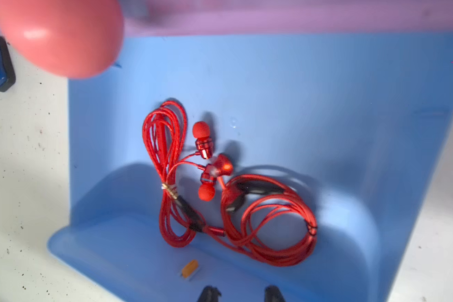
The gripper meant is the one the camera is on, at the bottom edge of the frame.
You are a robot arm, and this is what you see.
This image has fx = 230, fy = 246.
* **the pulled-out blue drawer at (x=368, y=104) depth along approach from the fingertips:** 6.2 centimeters
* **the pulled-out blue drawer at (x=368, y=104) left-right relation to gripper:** right
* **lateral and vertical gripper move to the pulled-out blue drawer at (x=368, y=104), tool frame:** 7.0 centimeters right, 6.0 centimeters up
